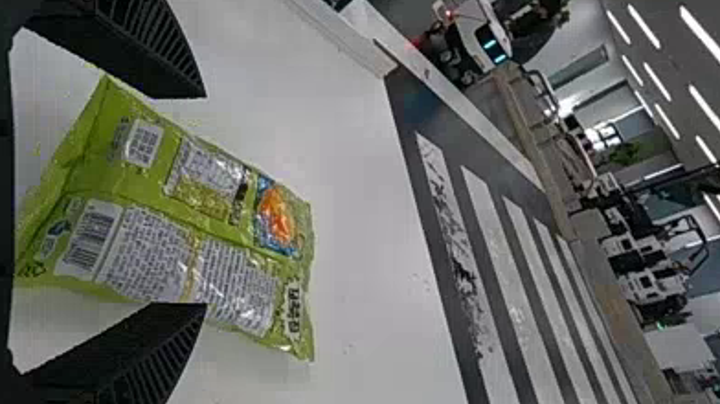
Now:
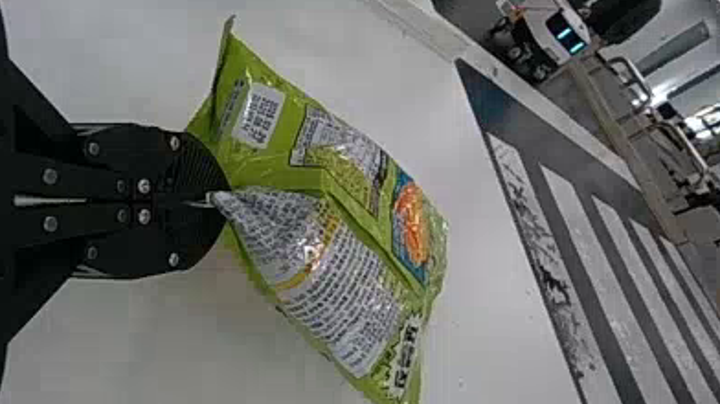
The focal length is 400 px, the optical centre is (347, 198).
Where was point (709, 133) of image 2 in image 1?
[603, 144]
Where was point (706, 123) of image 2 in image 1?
[601, 136]
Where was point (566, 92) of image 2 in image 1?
[489, 98]
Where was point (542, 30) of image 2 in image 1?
[471, 38]
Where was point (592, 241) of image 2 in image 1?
[499, 237]
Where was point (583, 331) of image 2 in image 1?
[485, 318]
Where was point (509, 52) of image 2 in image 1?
[441, 55]
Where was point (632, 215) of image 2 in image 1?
[535, 215]
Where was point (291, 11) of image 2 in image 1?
[237, 30]
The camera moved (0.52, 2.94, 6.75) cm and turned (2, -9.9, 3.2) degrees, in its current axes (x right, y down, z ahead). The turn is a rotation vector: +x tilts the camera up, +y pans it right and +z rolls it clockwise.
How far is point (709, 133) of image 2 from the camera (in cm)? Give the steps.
Match in image 1: (603, 144)
Lens distortion: small
Without the rotation = (603, 144) rotated by (-2, 9.9, -3.2) degrees = (708, 133)
Parallax in x = 708 − 709 = -1 px, too small to triangulate
Depth ≈ 1085.5 cm
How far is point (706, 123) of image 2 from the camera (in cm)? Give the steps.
Match in image 1: (601, 136)
Lens distortion: small
Without the rotation = (601, 136) rotated by (-2, 9.9, -3.2) degrees = (705, 125)
Parallax in y = 125 − 123 = 2 px, too small to triangulate
Depth ≈ 1079.2 cm
